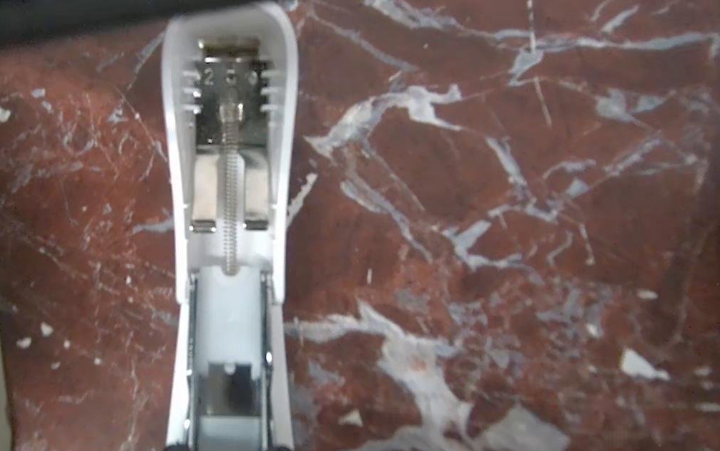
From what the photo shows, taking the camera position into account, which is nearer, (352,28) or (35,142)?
(35,142)

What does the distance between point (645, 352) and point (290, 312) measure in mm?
75

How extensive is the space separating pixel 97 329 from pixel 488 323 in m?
0.09

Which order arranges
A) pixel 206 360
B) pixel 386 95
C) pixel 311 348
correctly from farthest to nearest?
pixel 386 95
pixel 311 348
pixel 206 360

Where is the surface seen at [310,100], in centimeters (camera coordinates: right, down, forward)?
(-1.4, -3.3, 13.5)

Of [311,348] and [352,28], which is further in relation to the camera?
[352,28]

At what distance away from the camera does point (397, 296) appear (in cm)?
12.2

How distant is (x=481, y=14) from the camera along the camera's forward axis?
151 mm

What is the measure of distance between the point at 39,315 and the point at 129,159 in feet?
0.15

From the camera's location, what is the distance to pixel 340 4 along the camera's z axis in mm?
146

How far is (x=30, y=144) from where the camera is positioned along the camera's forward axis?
119mm

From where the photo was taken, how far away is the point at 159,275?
0.376ft

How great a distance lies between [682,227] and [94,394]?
14.1 cm

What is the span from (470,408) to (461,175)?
0.05m

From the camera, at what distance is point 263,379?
0.10 meters

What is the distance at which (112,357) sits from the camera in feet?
0.35

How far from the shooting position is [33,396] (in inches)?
4.00

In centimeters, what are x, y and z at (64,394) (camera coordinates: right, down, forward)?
(-6.9, 3.8, 10.3)

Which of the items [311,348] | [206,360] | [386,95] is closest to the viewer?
[206,360]

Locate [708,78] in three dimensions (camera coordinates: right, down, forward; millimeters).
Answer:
(84, -36, 151)

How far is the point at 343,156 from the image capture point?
0.431 ft

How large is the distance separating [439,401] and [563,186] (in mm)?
58

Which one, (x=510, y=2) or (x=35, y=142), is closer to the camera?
(x=35, y=142)
